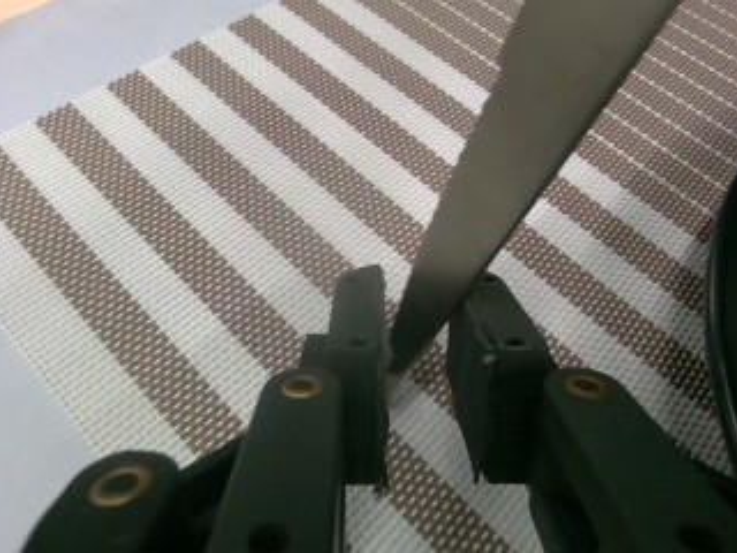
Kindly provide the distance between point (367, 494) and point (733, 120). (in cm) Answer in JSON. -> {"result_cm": 17.2}
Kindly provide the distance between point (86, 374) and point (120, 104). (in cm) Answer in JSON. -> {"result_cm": 8.3}
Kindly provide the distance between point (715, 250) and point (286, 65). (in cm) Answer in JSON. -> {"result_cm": 13.2}
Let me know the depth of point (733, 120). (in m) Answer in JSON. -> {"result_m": 0.169}
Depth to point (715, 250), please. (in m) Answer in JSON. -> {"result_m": 0.108}
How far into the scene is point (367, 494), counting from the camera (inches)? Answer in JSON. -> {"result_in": 4.1}
